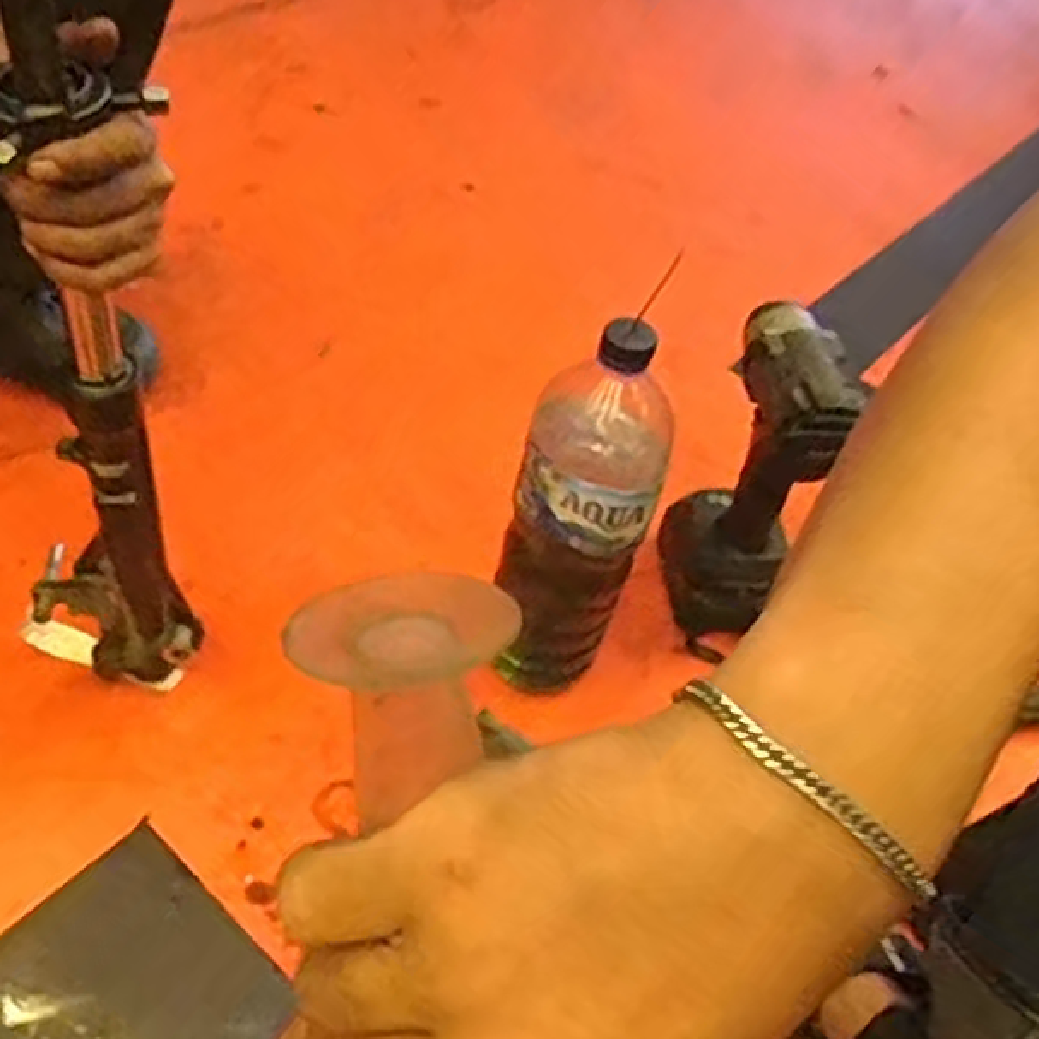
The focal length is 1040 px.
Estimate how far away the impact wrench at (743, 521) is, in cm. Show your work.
Opposite edges: (824, 326), (675, 626)
True span across the view ≈ 25.6 cm
Span in pixels = √((824 − 675)² + (626 − 326)²) = 335 px
Distance from the camera = focal length × true span / span in pixels = 1040 × 25.6 / 335 = 79.5 cm
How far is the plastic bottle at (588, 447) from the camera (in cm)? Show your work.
Opposite edges: (672, 260), (570, 687)
True span across the view ≈ 29.4 cm
Span in pixels = √((672 − 570)² + (687 − 260)²) = 439 px
Distance from the camera = focal length × true span / span in pixels = 1040 × 29.4 / 439 = 69.6 cm
